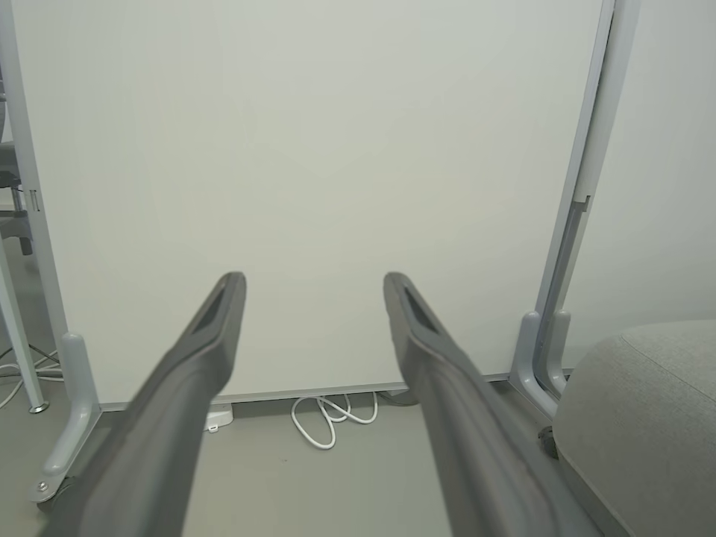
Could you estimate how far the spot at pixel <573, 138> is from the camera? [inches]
Approximately 29.0 inches.
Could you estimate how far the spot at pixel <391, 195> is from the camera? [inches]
Approximately 27.2 inches.
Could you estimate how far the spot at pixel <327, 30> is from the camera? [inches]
Approximately 22.3 inches.
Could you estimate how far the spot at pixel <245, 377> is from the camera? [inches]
Approximately 29.8 inches.
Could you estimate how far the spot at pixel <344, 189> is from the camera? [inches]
Approximately 26.2 inches.
